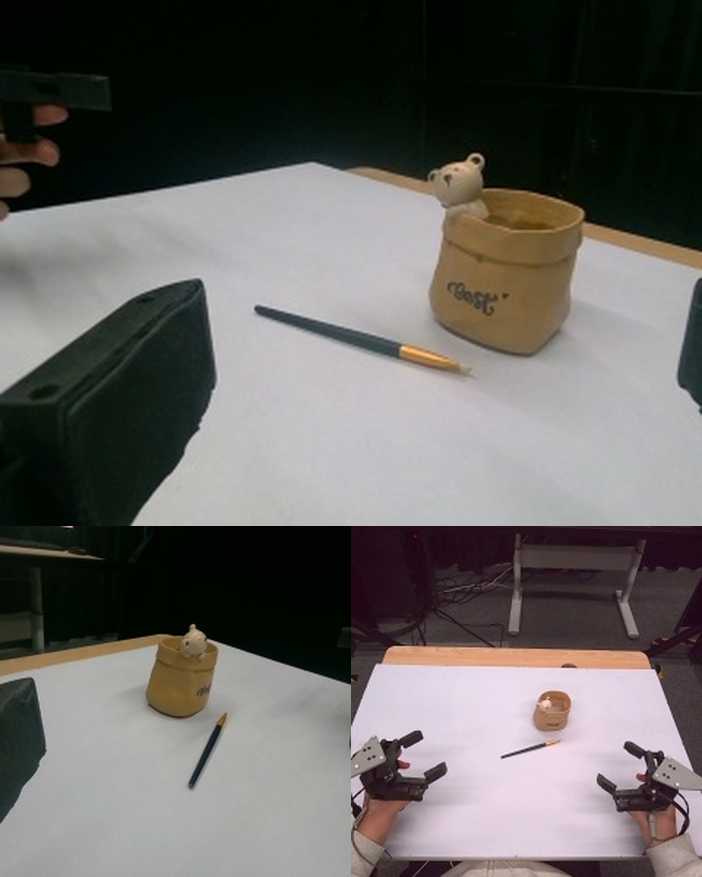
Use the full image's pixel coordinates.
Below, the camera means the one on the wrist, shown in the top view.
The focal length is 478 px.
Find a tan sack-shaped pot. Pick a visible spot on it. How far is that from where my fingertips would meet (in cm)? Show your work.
Where the fingertips would meet: pixel (437, 299), depth ≈ 11.2 cm
Tan sack-shaped pot: pixel (503, 270), depth ≈ 25.2 cm
Forward = object depth − fingertip depth = 25.2 − 11.2 = 14.0 cm
Right of the fingertips ≈ 4.6 cm
Down from the fingertips ≈ -0.5 cm
Total distance = √(forward² + right² + down²) = √(14.0² + 4.6² + (-0.5)²) = 14.7 cm
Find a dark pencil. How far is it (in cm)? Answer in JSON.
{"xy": [360, 338], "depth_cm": 27.9}
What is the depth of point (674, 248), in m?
0.47
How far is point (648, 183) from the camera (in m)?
1.94
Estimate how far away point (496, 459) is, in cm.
20.3
